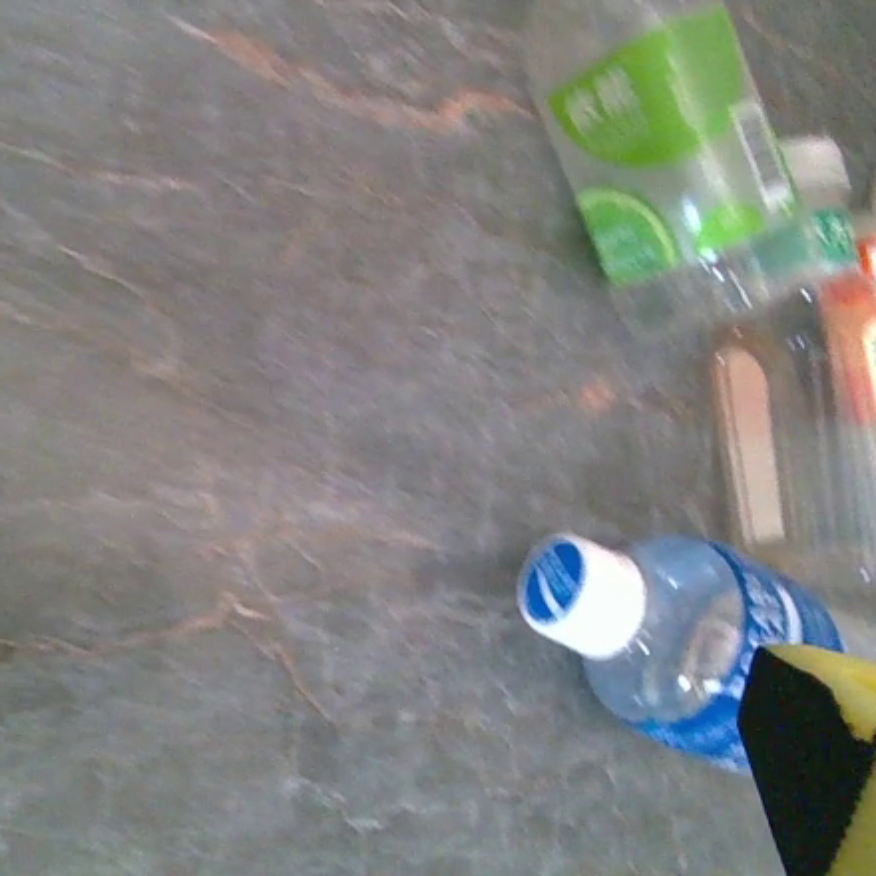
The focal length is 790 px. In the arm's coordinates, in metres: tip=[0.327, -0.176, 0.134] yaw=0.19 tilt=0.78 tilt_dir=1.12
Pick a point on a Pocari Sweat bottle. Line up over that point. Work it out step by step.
Pocari Sweat bottle: pixel (665, 618)
Spot straight below the gripper: (119, 601)
Error right in the picture ≈ 0.145 m
Error up in the picture ≈ -0.011 m
Picture right, in the arm's axes = (cos(yaw), sin(yaw)) = (cos(0.19), sin(0.19)) = (0.982, 0.189)
Picture up, in the arm's axes = (-sin(yaw), cos(yaw)) = (-0.189, 0.982)
Move = error right * picture right + error up * picture up = 0.145 * (0.982, 0.189) + (-0.011) * (-0.189, 0.982) = (0.144, 0.017) m
Target = tip + move = (0.327, -0.176) + (0.144, 0.017) = (0.471, -0.159) m
Distance to move = sqrt(0.144^2 + 0.017^2) = 0.145 m
Lined up before the move (within 0.02 m)? 0.145 >= 0.02, so no
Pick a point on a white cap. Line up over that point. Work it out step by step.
White cap: pixel (582, 592)
Spot straight below the gripper: (119, 601)
Error right in the picture ≈ 0.114 m
Error up in the picture ≈ -0.002 m
Picture right, in the arm's axes = (cos(yaw), sin(yaw)) = (cos(0.19), sin(0.19)) = (0.982, 0.189)
Picture up, in the arm's axes = (-sin(yaw), cos(yaw)) = (-0.189, 0.982)
Move = error right * picture right + error up * picture up = 0.114 * (0.982, 0.189) + (-0.002) * (-0.189, 0.982) = (0.112, 0.020) m
Target = tip + move = (0.327, -0.176) + (0.112, 0.020) = (0.439, -0.156) m
Distance to move = sqrt(0.112^2 + 0.020^2) = 0.114 m
Lined up before the move (within 0.02 m)? 0.114 >= 0.02, so no
